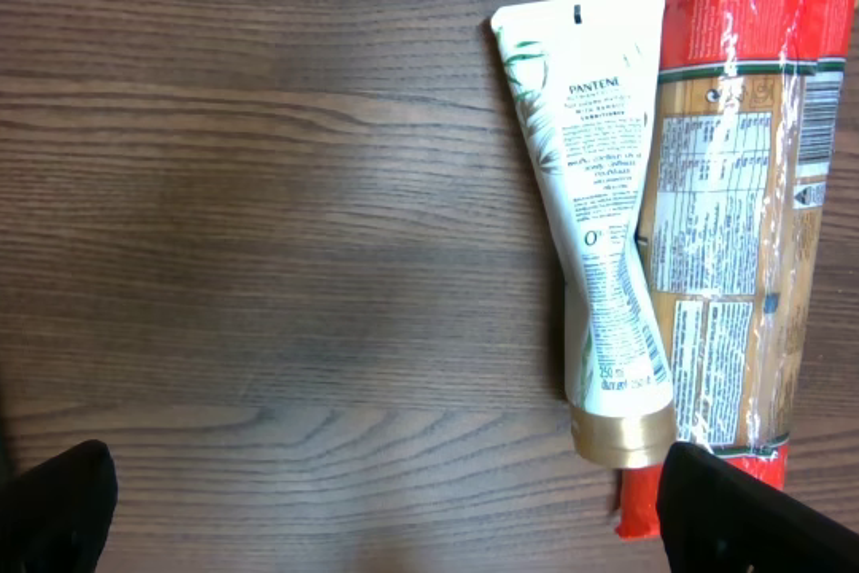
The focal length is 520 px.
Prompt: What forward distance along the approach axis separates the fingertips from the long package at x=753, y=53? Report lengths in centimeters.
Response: The long package at x=753, y=53: 17.0cm.

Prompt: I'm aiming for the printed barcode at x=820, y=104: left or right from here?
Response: Looks like right.

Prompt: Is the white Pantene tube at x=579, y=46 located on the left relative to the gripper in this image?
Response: no

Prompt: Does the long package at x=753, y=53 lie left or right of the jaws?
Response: My answer: right.

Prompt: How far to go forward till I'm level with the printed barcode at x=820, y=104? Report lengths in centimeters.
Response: 16.4cm ahead.

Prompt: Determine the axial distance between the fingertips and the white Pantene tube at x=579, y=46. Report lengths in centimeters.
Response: I'd say 17.3cm.

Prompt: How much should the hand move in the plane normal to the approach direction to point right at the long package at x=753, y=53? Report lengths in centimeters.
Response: It's 16.0cm to the right and 6.6cm up.

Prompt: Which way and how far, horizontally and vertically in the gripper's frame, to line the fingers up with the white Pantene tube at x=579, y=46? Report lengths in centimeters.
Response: Shift 8.7cm to the right and 6.8cm up.

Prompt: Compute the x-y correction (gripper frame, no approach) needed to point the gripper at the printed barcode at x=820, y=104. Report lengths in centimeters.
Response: Shift 19.1cm to the right and 4.6cm up.

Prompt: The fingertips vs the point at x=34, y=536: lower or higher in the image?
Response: The fingertips are higher in the image.

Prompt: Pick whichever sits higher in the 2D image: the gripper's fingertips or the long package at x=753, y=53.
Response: In the 2D image, the long package at x=753, y=53 appears higher than the gripper's fingertips.

